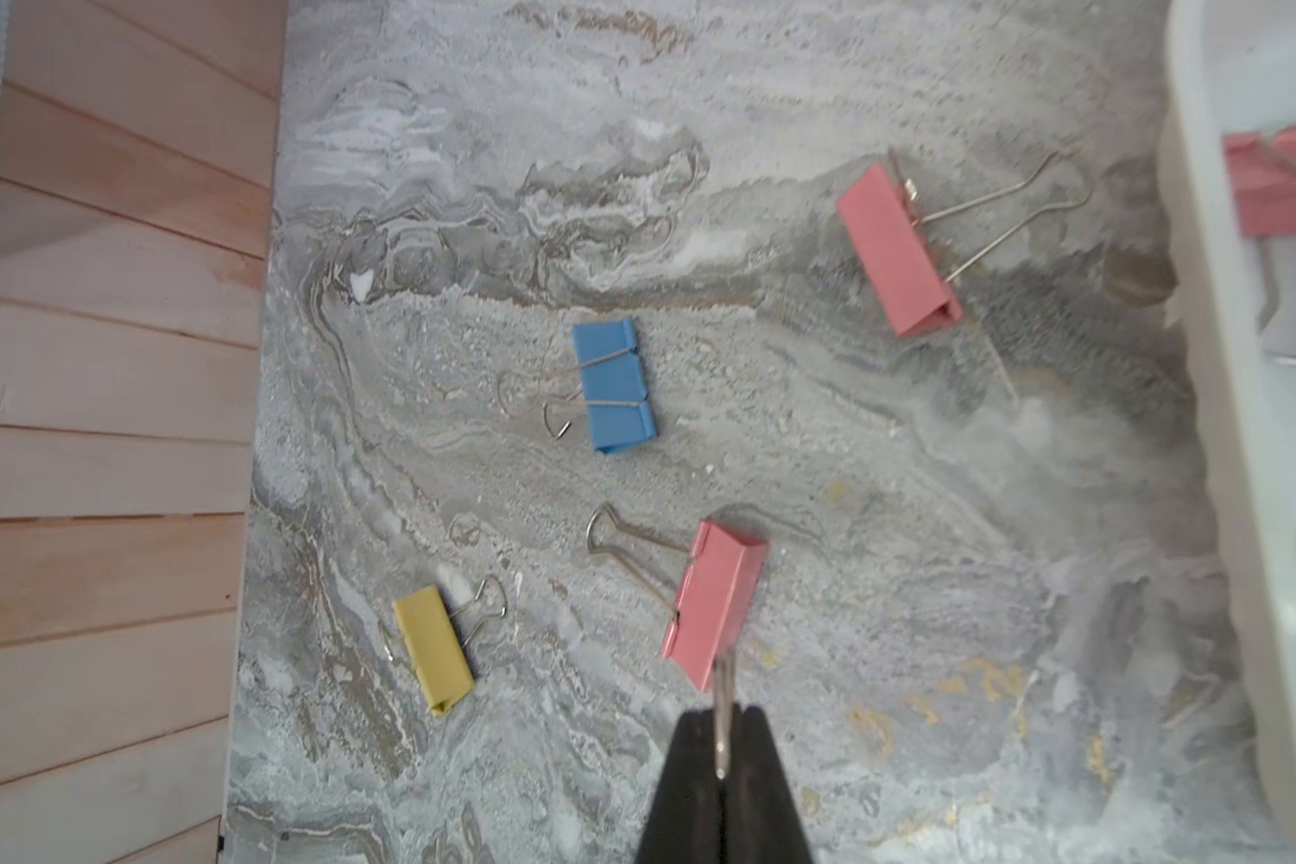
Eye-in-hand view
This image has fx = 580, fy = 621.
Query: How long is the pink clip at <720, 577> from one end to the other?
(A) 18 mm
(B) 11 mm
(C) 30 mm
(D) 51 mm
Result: D
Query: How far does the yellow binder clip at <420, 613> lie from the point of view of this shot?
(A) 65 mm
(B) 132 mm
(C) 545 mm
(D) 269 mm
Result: D
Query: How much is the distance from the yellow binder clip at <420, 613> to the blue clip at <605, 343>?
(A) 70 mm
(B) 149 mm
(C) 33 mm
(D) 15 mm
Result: B
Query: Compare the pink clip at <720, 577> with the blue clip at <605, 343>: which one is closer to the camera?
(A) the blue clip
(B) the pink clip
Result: B
